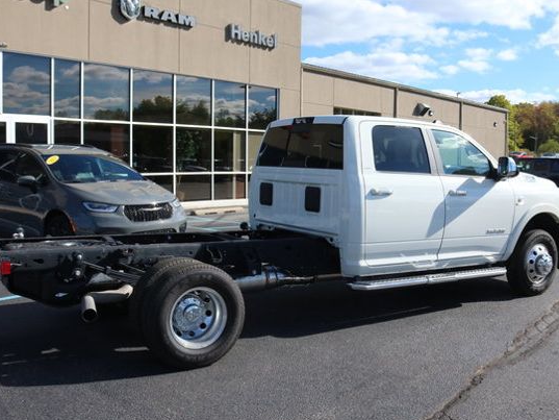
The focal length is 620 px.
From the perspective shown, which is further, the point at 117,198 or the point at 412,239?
the point at 117,198

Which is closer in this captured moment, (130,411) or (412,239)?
(130,411)

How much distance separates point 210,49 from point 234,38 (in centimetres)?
97

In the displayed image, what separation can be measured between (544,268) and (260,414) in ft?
15.8

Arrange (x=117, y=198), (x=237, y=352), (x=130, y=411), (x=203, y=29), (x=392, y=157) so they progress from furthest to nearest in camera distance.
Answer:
(x=203, y=29) > (x=117, y=198) > (x=392, y=157) > (x=237, y=352) > (x=130, y=411)

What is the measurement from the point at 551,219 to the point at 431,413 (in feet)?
15.0

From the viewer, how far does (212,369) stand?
4927 millimetres

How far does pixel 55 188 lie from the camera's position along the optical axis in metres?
9.06

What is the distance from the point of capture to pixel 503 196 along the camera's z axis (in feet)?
23.3

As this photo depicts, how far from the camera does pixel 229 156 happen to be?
19.1m

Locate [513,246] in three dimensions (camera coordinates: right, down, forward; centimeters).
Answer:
(276, 43, 726)

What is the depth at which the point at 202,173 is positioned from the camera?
1806cm

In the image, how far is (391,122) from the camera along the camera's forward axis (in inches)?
253

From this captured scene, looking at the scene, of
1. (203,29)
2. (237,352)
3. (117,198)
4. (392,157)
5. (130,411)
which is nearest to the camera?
(130,411)

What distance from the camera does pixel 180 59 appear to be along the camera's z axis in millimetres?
16996

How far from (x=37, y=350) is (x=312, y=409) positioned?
8.37 ft

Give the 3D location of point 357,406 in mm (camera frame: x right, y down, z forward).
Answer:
(527, 1327, 4209)

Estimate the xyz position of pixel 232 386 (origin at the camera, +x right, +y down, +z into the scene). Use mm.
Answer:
(-343, 1288, 4587)

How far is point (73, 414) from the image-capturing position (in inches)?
160

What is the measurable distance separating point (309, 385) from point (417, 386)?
31.5 inches

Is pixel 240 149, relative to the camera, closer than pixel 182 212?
No

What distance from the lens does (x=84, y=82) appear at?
14910 millimetres

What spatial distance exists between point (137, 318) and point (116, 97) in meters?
11.9
